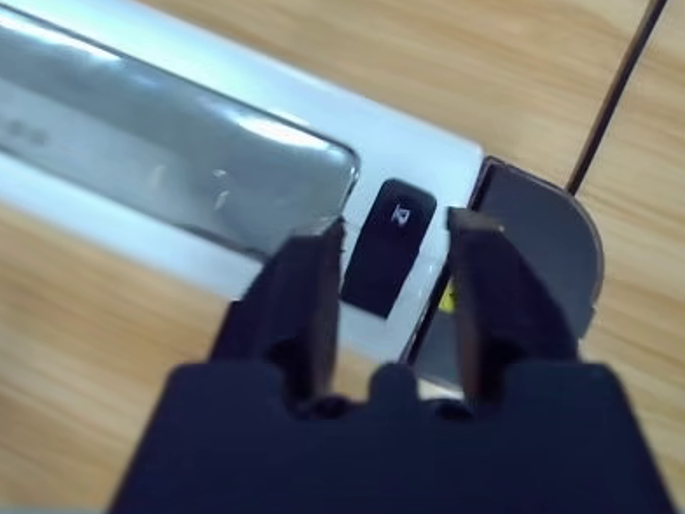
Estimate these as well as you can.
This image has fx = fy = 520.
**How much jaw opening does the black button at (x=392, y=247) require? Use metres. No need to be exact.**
0.02 metres

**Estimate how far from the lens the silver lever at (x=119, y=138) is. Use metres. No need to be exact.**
0.18 metres

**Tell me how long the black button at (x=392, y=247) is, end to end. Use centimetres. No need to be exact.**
5 centimetres

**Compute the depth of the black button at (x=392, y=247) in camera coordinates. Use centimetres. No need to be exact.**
18 centimetres

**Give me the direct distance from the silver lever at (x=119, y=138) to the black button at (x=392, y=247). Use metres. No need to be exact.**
0.10 metres

